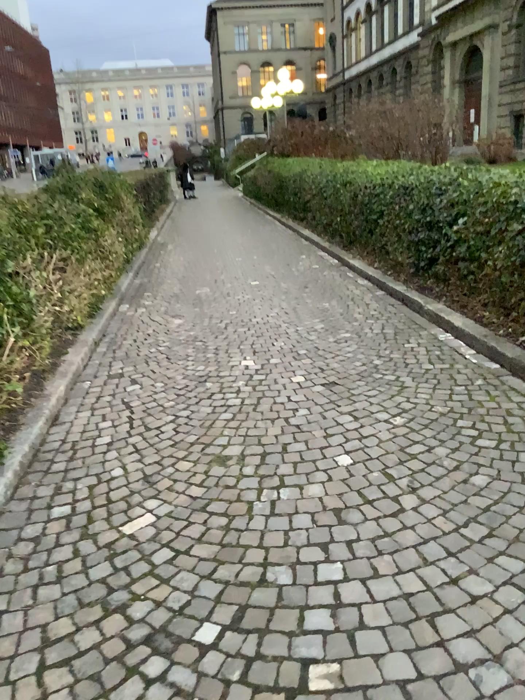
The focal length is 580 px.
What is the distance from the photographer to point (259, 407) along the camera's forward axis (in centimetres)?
362

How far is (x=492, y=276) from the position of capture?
479 centimetres

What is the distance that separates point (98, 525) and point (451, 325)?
11.6ft

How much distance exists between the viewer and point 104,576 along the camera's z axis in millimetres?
2193

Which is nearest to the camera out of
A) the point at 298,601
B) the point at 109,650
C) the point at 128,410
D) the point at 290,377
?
the point at 109,650

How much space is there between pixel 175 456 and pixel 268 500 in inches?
27.8

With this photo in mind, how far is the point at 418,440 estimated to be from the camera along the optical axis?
9.90 ft

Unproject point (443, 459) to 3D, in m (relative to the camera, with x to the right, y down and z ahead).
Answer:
(0.88, 0.57, 2.81)

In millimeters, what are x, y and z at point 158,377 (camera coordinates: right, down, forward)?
(-764, 261, 4297)

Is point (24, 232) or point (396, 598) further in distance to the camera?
point (24, 232)

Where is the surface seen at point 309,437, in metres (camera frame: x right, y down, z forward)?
(0.26, 0.52, 3.16)

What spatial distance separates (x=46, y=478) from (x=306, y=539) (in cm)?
145

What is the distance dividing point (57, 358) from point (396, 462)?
9.82 feet

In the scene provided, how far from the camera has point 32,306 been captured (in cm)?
408

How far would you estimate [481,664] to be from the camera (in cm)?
170

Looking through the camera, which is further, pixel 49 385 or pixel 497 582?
pixel 49 385

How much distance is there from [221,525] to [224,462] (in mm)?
561

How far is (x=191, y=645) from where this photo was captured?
1841mm

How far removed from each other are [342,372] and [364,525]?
1.79 m

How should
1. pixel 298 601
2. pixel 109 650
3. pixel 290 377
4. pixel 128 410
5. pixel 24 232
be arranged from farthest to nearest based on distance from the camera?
pixel 24 232
pixel 290 377
pixel 128 410
pixel 298 601
pixel 109 650

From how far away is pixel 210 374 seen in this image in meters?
4.25

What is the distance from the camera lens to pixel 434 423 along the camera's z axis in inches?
125

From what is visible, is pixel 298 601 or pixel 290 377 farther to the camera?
pixel 290 377
